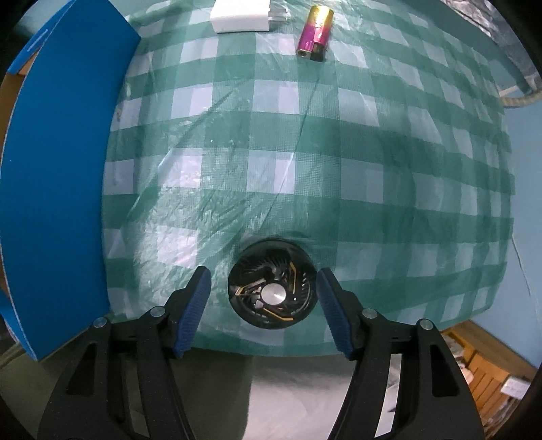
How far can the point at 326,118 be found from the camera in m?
0.136

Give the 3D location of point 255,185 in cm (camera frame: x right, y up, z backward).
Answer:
(-0.5, 2.3, -14.3)

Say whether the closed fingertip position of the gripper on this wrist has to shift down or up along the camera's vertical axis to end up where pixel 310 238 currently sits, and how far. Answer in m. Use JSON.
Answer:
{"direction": "up", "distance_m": 0.023}

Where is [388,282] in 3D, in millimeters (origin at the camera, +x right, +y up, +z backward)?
(101, -52, -142)

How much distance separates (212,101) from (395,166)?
149 mm

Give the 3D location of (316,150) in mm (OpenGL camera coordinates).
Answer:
(38, 49, -138)

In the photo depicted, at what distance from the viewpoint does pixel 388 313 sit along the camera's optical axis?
0.469 feet

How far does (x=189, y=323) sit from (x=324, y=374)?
0.589m

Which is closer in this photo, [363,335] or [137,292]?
[363,335]

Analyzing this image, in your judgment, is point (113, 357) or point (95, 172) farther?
point (95, 172)

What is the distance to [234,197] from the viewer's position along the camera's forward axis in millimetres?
144

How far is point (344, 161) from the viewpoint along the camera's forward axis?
0.452ft

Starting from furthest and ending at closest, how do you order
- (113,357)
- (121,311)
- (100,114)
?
(121,311), (100,114), (113,357)

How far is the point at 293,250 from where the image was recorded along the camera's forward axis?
4.98 inches

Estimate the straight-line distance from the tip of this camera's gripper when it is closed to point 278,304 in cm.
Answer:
2.1

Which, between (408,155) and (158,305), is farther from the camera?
(158,305)

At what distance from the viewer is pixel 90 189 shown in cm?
13.3

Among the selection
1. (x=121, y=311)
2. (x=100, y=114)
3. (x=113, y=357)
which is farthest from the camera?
(x=121, y=311)

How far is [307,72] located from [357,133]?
6.3 cm

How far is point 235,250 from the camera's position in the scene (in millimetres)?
147

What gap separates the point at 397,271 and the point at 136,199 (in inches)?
8.67

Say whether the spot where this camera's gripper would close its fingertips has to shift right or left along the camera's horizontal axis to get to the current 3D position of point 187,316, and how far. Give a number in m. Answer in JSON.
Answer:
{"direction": "left", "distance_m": 0.033}

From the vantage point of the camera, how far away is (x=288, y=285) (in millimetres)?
118

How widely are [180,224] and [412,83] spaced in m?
0.240

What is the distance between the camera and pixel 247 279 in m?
0.121

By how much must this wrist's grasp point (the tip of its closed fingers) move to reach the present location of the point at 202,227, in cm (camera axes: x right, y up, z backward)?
(-4.5, 3.0, -1.8)

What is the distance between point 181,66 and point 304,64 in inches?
4.16
